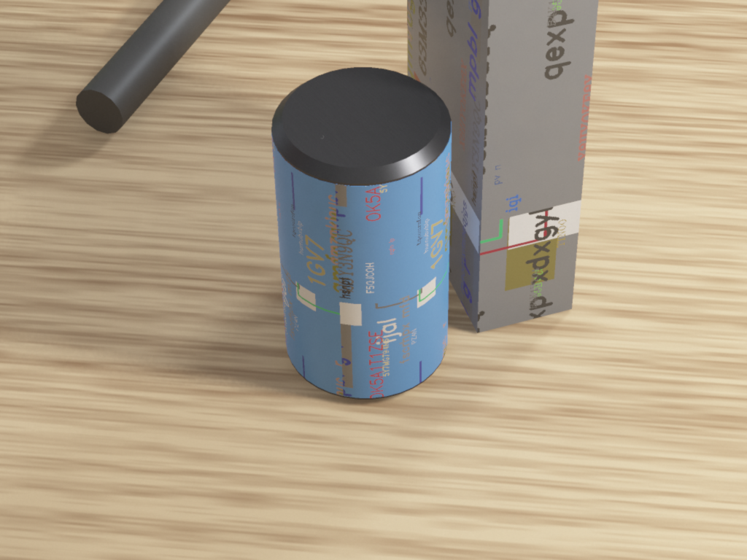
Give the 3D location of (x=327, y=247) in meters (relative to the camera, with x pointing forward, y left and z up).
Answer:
(0.679, 0.017, 0.012)

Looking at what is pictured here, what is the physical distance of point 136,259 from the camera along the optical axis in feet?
2.62

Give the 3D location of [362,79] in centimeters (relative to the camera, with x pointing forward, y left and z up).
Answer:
(69.0, 0.4, 7.5)

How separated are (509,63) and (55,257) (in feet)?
0.78

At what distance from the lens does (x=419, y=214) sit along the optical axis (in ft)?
2.21

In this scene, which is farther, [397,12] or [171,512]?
[397,12]

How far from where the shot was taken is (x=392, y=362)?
721 millimetres

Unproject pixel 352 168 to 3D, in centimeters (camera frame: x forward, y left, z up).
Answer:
(65.4, 0.7, 3.9)

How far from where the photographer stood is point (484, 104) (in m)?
0.68

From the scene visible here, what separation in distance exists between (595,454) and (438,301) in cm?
8.5

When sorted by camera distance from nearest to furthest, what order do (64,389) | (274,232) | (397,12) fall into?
(64,389) < (274,232) < (397,12)

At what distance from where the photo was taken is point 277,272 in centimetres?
79.2

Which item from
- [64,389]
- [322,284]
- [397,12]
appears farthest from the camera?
[397,12]

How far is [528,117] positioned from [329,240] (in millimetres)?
88

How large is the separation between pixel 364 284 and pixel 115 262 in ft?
0.51

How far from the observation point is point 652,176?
0.83 meters

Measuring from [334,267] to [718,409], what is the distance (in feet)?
0.55

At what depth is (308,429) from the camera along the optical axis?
2.390 ft

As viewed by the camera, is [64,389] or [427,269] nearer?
[427,269]

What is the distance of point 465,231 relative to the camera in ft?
2.44

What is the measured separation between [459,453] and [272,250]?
139 millimetres

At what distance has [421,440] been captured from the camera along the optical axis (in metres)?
0.72
